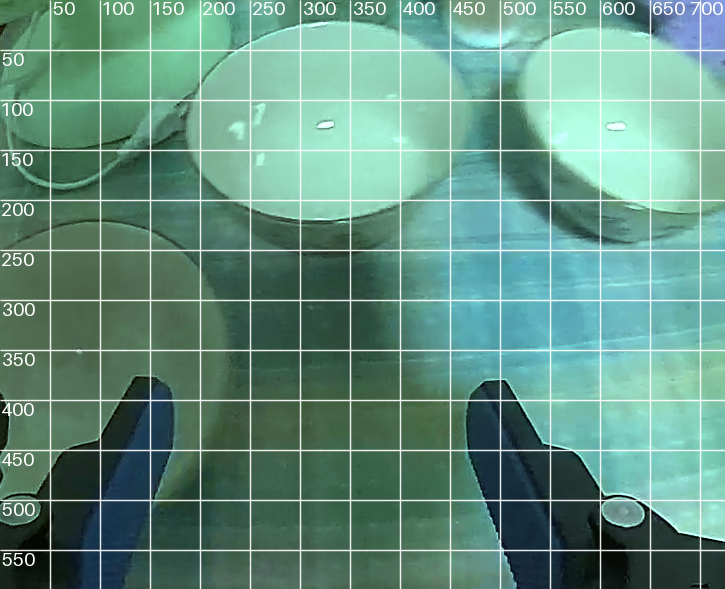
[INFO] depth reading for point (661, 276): 11.6 in
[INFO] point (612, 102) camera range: 11.7 in
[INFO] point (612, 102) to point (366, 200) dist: 5.7 in
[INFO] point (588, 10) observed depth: 15.9 in
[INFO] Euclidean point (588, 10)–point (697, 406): 12.0 in
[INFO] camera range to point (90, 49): 13.7 in
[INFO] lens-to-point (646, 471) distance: 9.7 in
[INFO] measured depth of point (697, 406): 10.2 in
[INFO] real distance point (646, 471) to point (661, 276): 4.2 in
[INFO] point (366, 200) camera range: 11.6 in
